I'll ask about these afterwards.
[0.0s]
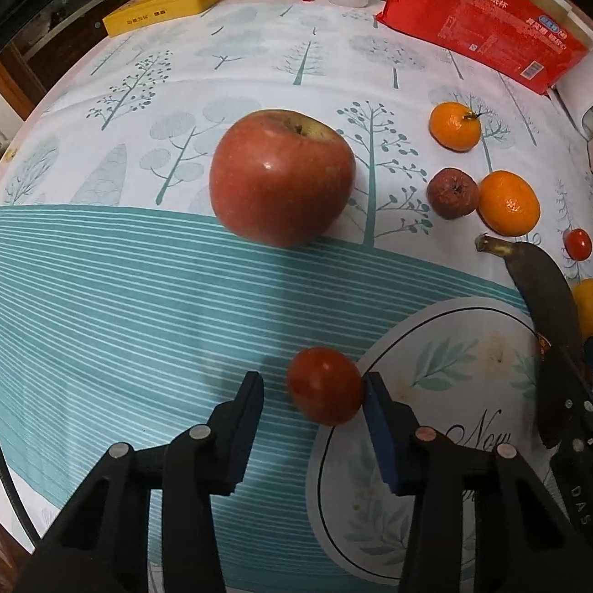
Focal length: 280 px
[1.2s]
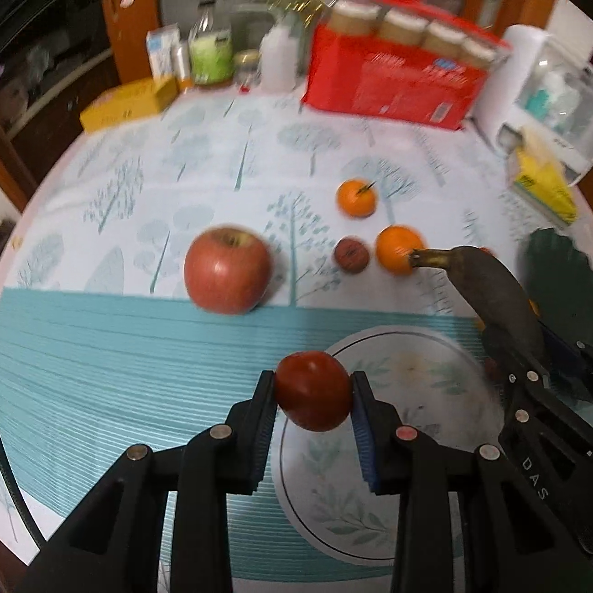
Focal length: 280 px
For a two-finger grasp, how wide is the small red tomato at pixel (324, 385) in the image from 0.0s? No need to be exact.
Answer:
That'd be about 4 centimetres.
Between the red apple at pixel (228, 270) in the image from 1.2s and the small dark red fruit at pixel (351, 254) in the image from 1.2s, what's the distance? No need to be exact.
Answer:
10 centimetres or so.
